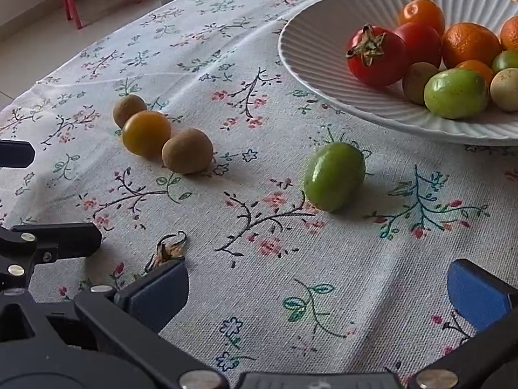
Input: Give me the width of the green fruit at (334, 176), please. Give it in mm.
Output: Approximately 26 millimetres.
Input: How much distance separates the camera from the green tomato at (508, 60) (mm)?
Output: Approximately 213 millimetres.
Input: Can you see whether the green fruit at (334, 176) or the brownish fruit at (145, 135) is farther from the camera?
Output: The brownish fruit.
